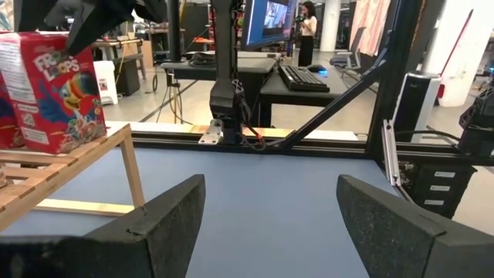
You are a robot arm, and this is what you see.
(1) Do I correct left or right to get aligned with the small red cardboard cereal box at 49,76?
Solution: left
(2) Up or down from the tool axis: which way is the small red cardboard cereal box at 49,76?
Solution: up
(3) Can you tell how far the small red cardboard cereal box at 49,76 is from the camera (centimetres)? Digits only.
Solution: 25.0
